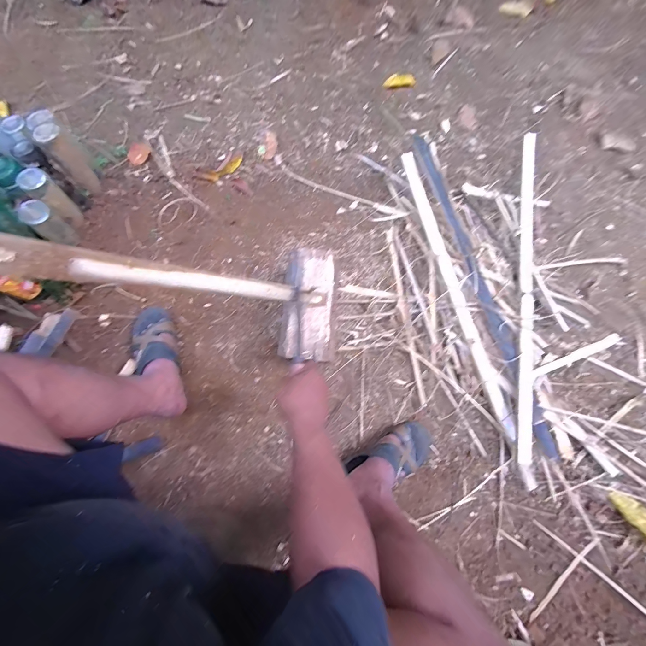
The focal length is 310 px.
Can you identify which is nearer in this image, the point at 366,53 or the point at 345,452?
the point at 345,452

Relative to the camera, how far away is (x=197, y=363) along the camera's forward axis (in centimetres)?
80.2

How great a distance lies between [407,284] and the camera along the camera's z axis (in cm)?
85.8

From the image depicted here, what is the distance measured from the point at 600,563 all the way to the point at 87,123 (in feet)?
6.076

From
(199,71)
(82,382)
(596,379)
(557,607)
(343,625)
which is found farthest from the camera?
(199,71)

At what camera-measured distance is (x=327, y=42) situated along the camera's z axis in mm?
1122

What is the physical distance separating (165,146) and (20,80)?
58.2 centimetres

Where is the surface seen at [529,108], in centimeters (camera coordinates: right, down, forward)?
(67.9, -70.6, 103.4)

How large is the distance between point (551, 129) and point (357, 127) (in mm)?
622

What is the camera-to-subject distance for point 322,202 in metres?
0.942

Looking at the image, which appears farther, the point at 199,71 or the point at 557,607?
the point at 199,71

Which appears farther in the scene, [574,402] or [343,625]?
[574,402]

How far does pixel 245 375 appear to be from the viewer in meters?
0.805

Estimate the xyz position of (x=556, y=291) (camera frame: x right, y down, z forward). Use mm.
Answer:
(625, -83, 839)

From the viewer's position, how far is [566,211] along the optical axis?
92.3 cm

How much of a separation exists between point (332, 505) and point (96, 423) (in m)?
0.420

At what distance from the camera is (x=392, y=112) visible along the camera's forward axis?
1.020 metres

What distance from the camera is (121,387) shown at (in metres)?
0.587

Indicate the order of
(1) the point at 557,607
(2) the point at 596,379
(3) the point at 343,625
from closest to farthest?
1. (3) the point at 343,625
2. (1) the point at 557,607
3. (2) the point at 596,379

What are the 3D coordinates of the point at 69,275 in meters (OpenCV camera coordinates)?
(-0.213, -0.040, 0.264)

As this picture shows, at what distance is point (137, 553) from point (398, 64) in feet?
4.666

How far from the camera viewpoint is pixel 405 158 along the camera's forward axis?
33.83 inches

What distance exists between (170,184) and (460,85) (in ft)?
3.305
